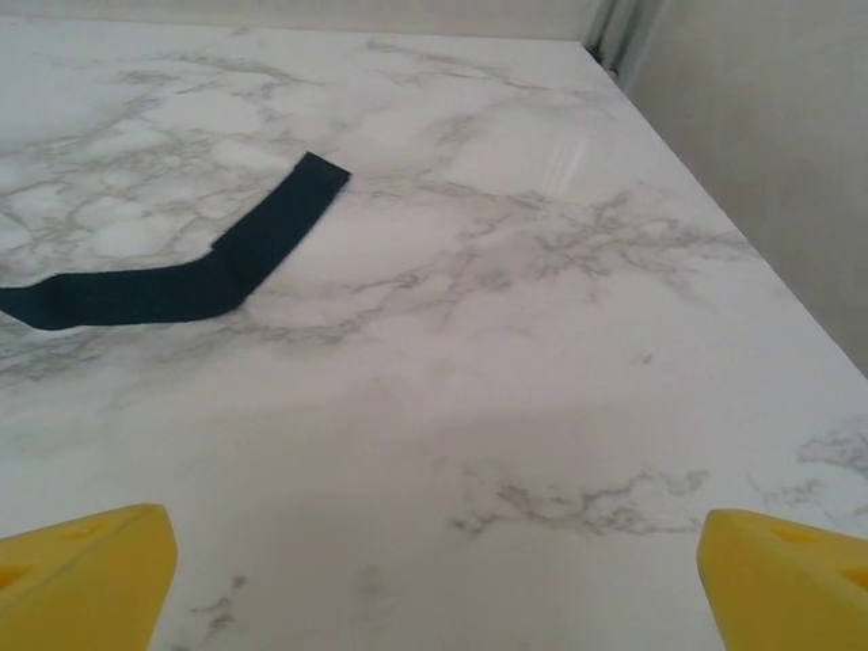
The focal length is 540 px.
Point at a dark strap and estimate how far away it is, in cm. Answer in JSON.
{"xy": [204, 278], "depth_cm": 21.1}
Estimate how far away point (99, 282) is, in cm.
19.6
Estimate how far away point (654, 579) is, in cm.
16.7
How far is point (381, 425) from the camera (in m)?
0.19
